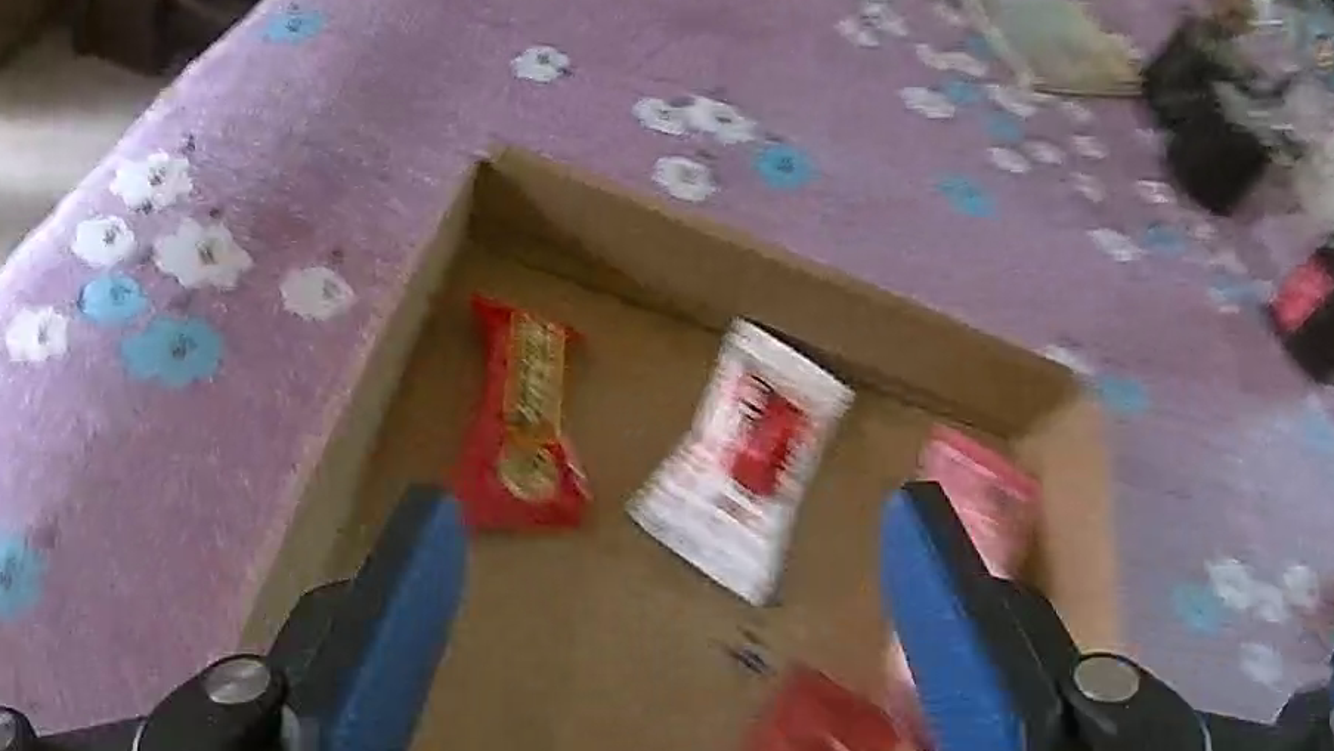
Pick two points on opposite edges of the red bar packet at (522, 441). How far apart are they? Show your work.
True size ≈ 5.7 cm
Edge pixels: (519, 533), (528, 311)
Apparent size = √((528 - 519)² + (533 - 311)²) = 222 px
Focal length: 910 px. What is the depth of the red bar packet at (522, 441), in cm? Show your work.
Depth = focal length · true size / apparent size = 910 · 5.7 / 222 = 23.4 cm
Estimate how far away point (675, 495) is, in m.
0.22
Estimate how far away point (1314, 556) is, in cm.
30.2
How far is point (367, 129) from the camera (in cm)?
27.4
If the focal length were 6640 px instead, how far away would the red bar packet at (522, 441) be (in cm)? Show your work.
Depth = focal length · true size / apparent size = 6640 · 5.7 / 222 = 170.5 cm
